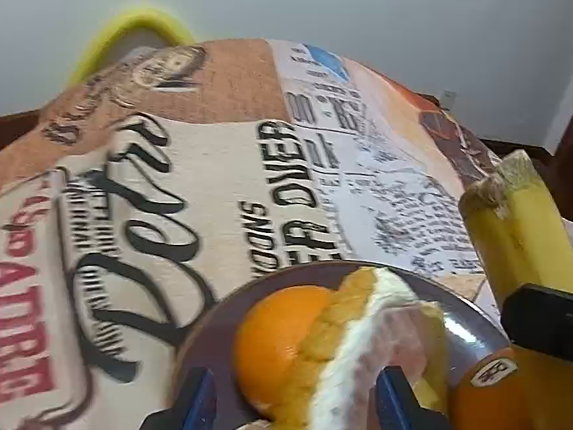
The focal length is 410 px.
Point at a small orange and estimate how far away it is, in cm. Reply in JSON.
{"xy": [270, 335], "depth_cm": 15.9}
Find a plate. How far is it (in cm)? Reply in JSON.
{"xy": [474, 338], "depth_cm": 21.8}
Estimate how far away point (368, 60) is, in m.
1.37
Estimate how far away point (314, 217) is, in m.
0.32
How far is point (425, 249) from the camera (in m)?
0.29
